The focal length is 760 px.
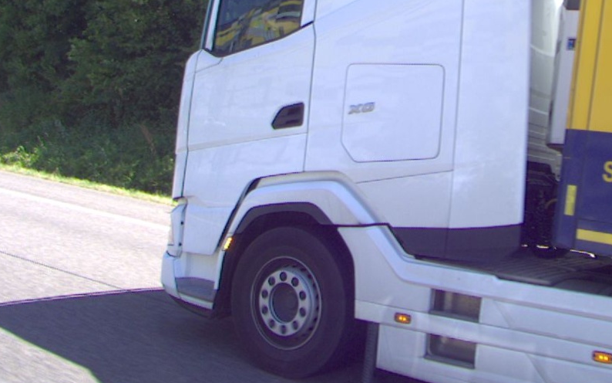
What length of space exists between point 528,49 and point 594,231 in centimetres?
105

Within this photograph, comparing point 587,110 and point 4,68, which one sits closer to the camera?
point 587,110

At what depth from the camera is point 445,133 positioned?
4.45 m

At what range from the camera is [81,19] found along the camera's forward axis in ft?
99.8

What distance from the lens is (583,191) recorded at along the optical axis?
3947 millimetres

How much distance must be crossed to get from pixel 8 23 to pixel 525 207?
29.7 metres

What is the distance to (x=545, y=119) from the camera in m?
4.09

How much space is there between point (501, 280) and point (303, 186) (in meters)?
1.55

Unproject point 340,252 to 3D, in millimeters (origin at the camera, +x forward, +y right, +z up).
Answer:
(4859, 234, -371)

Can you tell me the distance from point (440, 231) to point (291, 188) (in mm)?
1204

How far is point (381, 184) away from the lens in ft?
15.5

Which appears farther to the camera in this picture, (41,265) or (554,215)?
(41,265)

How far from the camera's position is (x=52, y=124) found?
2694cm

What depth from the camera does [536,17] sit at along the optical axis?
412 cm

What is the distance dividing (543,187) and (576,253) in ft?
1.30

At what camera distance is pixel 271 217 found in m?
5.31

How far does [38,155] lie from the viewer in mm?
23662

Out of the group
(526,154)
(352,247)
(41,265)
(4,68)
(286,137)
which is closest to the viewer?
(526,154)

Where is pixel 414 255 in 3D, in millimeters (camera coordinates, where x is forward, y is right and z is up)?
(4551, 662, -372)

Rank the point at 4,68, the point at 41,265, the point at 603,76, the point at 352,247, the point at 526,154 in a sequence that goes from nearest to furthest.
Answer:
the point at 603,76 < the point at 526,154 < the point at 352,247 < the point at 41,265 < the point at 4,68

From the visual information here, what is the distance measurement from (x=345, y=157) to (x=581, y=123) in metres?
1.56

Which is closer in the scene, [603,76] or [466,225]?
[603,76]

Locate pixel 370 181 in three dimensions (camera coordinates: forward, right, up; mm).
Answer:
(4771, 417, 64)
